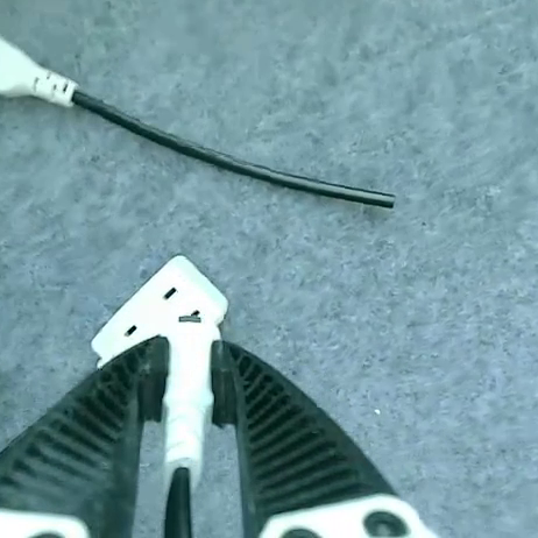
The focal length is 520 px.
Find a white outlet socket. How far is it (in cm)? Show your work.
Position in the image: (179, 290)
Opposite edges: (106, 322), (213, 284)
Size in the image = sqrt((213 - 106)**2 + (322 - 284)**2) = 114 px
True size ~ 4.5 cm
Distance = focal length * true size / size in the image = 520 * 4.5 / 114 = 20.5 cm
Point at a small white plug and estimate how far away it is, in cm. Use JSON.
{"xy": [0, 69], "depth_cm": 20.0}
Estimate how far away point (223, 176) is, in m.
0.215
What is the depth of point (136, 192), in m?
0.217
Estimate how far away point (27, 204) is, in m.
0.220
